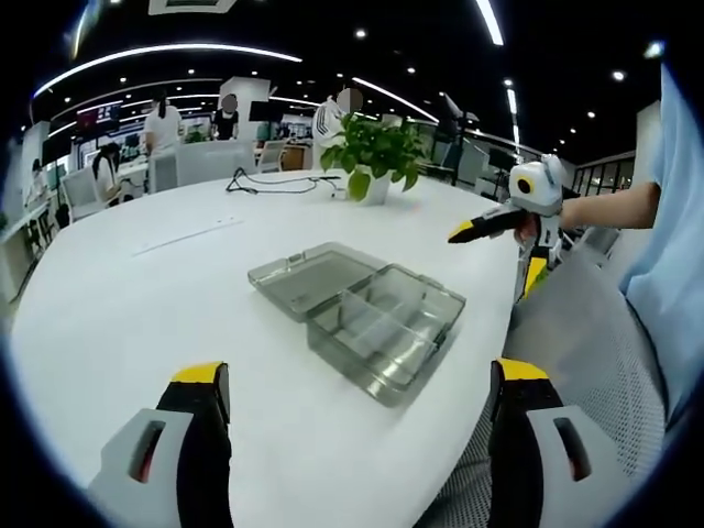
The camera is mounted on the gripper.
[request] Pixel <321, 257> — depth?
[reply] The depth of pixel <321, 257> is 352 millimeters.
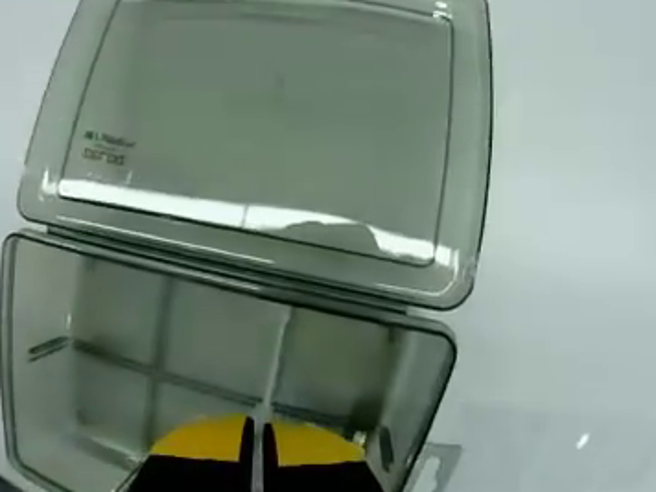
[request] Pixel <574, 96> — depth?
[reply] The depth of pixel <574, 96> is 146 millimeters.
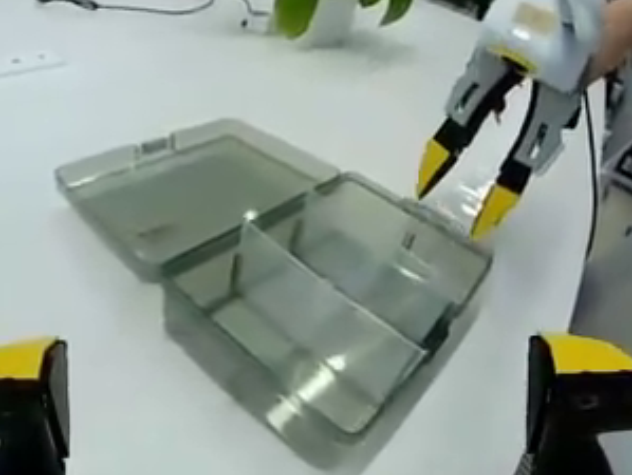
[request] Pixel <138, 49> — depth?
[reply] The depth of pixel <138, 49> is 511 millimeters.
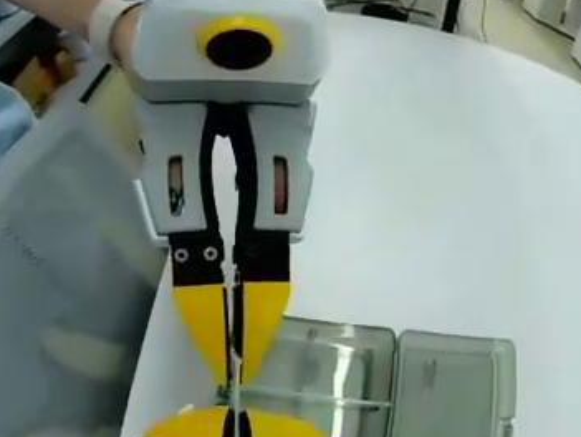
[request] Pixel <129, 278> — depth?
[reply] The depth of pixel <129, 278> is 296 millimeters.
